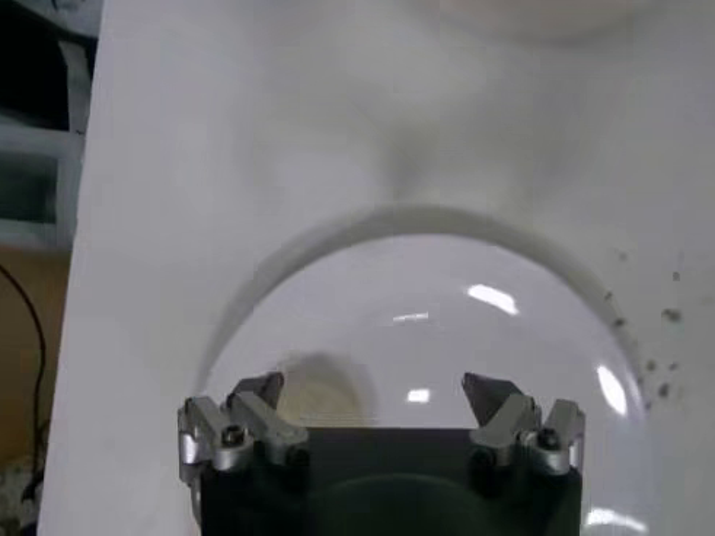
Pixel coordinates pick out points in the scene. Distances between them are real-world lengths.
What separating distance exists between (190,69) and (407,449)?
0.315 meters

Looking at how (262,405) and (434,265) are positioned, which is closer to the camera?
(262,405)

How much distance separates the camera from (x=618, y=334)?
361mm

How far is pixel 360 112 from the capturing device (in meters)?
0.356

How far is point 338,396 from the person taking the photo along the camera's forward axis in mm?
341

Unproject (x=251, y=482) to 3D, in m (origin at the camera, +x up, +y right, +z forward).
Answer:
(-0.062, -0.031, 0.137)

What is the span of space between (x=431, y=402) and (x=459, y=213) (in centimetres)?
13.9

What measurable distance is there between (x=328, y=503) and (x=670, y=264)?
0.349 metres

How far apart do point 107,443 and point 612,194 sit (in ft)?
1.350

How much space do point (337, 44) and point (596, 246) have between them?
245 mm

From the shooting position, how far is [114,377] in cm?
33.8

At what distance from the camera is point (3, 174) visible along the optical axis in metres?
0.849

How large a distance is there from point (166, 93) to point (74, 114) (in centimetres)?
63.0

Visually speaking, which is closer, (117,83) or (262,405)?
(262,405)

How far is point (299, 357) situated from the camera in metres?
0.336

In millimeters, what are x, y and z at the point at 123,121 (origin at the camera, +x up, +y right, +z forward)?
(106, -170, 347)

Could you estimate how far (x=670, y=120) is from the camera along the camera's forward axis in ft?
1.217

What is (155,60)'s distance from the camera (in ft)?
1.148

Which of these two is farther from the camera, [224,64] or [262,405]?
[224,64]

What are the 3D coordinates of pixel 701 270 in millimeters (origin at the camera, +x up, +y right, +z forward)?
(-2, 262, 369)

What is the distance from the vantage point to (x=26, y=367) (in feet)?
3.307
